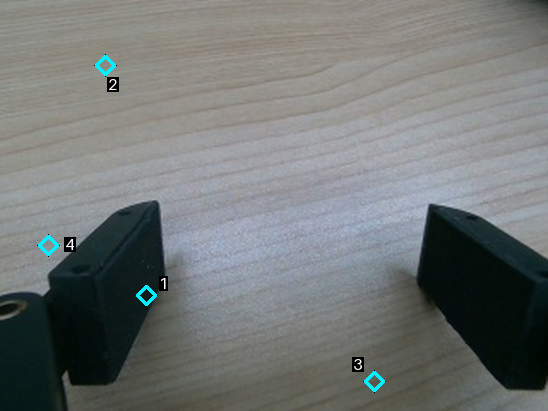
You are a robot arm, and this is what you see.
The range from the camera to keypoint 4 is 107 mm.
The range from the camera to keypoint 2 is 143 mm.
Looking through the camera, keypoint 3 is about 95 mm away.
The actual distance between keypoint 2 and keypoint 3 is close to 144 mm.
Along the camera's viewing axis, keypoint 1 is 79 mm out.
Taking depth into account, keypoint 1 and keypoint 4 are 49 mm apart.
